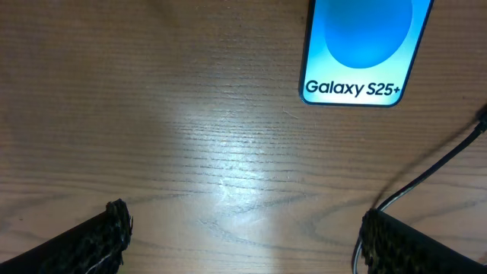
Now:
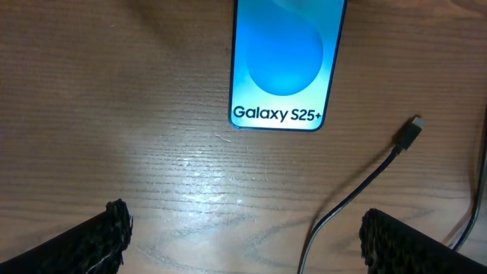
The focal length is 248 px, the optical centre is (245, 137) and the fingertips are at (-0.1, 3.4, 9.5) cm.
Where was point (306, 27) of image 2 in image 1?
out of view
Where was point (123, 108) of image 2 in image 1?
[192, 84]
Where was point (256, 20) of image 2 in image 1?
out of view
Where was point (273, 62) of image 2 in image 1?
[353, 32]
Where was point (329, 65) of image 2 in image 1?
[415, 33]
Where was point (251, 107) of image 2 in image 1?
[325, 81]
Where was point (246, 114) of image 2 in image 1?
[319, 89]
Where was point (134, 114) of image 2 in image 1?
[202, 90]
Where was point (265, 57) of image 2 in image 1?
[345, 26]
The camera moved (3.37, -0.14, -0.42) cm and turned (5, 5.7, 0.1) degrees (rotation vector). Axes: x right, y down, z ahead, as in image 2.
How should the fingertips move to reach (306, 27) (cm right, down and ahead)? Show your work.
Match in image 1: out of view, so can't triangulate
Depth by eye ≈ 16.7 cm
Right of the camera = (x - centre x) × depth / focal length = (306 - 245) × 16.7 / 248 = 4.1 cm
Down from the camera = (y - centre y) × depth / focal length = (27 - 137) × 16.7 / 248 = -7.4 cm
Offset = (right, down, depth) - fingertips = (4.1, -7.4, 16.7) - (-0.1, 3.4, 9.5) = (4.2, -10.8, 7.2) cm
Between the fingers? no
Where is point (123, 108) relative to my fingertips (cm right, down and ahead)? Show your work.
Match in image 1: (192, 84)
Lens distortion: small
Without the rotation = (192, 84) rotated by (-5, -5.7, -0.1) degrees = (166, 105)
Shift in x = 166 - 123 = 43 px
Pixels from centre = 166 - 245 = -79 px
Depth = (focal length × move right - pixels from centre × move ahead) / shift = (248 × 3.37 - (-79) × (-0.42)) / 43 = (835.76 - 33.18) / 43 = 802.58 / 43 = 18.7 cm
Right of the camera = (x - centre x) × depth / focal length = (123 - 245) × 18.7 / 248 = -9.2 cm
Down from the camera = (y - centre y) × depth / focal length = (108 - 137) × 18.7 / 248 = -2.2 cm
Offset = (right, down, depth) - fingertips = (-9.2, -2.2, 18.7) - (-0.1, 3.4, 9.5) = (-9.1, -5.6, 9.2) cm
Between the fingers? no
